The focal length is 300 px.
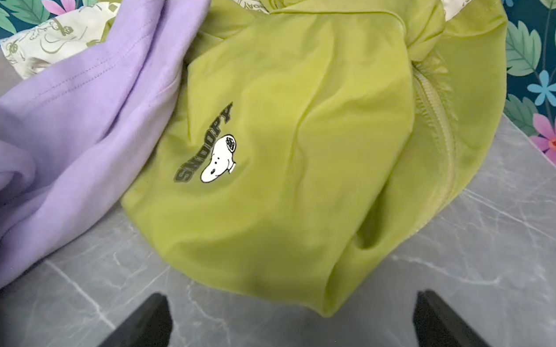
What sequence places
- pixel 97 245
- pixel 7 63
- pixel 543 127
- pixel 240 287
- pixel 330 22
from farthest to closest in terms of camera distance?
1. pixel 7 63
2. pixel 543 127
3. pixel 97 245
4. pixel 330 22
5. pixel 240 287

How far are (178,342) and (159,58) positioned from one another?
0.175 m

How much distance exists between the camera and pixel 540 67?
0.878 ft

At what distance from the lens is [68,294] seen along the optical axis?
0.190m

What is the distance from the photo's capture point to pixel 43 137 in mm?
201

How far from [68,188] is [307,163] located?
14.2cm

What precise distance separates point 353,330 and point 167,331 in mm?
100

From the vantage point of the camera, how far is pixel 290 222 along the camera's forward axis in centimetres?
15.7

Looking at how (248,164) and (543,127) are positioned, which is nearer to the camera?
(248,164)

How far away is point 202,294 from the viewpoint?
7.25 inches

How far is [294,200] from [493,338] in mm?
124

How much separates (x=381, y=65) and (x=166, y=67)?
146 mm

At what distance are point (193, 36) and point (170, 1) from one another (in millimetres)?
53

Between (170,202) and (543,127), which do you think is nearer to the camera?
(170,202)

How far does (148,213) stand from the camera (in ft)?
0.634

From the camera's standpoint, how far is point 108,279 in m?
0.193

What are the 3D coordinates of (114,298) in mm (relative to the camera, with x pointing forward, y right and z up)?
(187, -96, -67)

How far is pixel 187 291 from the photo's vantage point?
18.6 cm

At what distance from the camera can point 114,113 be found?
0.220 metres

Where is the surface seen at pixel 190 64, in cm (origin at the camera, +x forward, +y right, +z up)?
(21.9, -6.6, 7.9)

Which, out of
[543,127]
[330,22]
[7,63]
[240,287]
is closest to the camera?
[240,287]

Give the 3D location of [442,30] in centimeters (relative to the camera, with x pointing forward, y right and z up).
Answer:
(18.6, 11.2, 9.1)

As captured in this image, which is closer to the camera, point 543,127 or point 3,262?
point 3,262
